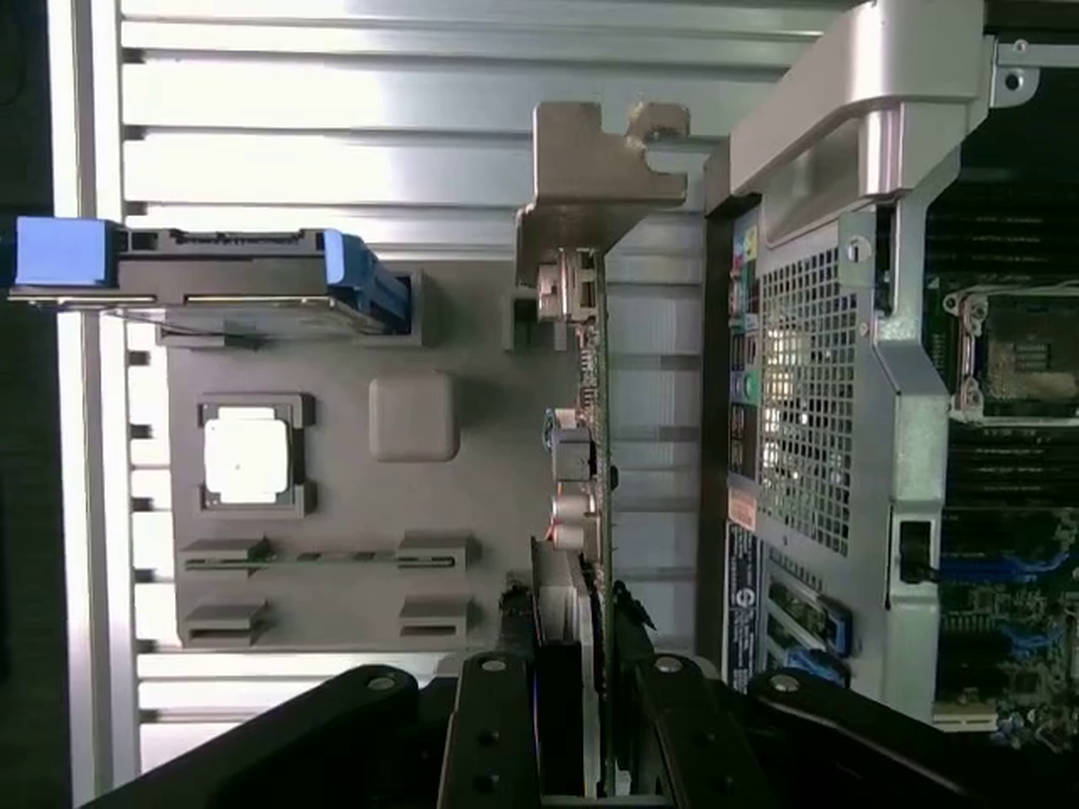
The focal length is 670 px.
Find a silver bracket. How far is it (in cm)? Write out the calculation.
Location: (597, 186)
Edges: (535, 194), (685, 194)
Apparent size = 685 - 535 = 150 px
True size ≈ 2.4 cm
Distance = focal length × true size / apparent size = 670 × 2.4 / 150 = 10.7 cm
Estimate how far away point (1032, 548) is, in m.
0.363
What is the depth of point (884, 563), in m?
0.208
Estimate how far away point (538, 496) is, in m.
0.365
